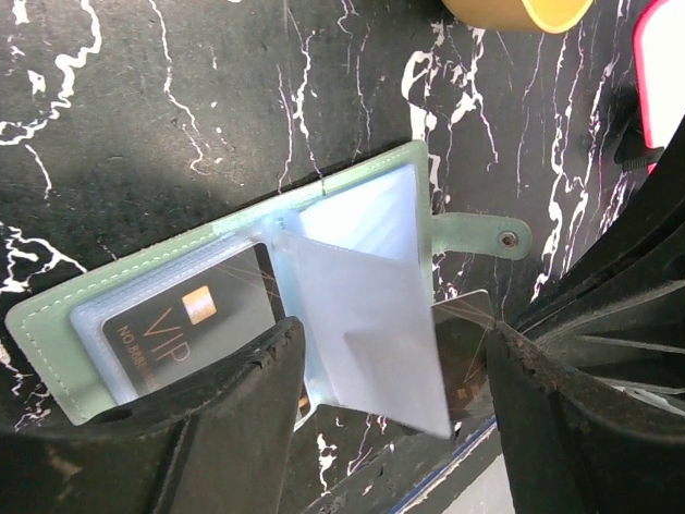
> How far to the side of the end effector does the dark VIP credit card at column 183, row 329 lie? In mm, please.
Best guess: 65 mm to the left.
